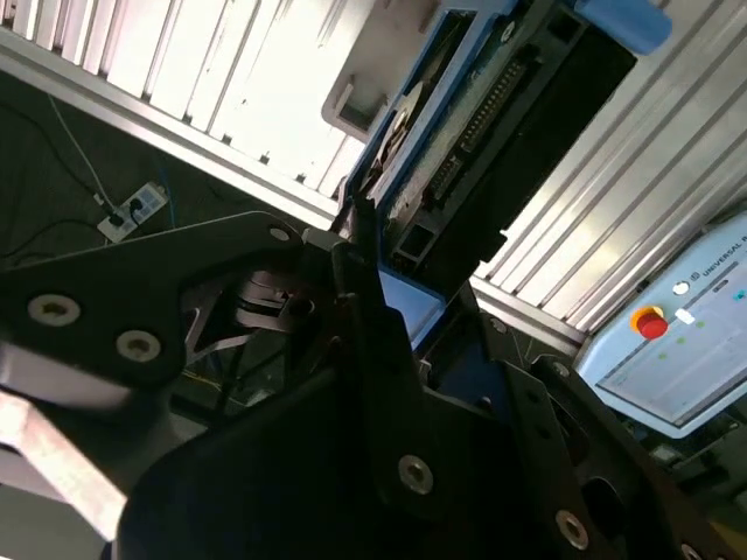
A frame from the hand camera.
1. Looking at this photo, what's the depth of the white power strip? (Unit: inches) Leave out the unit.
52.6
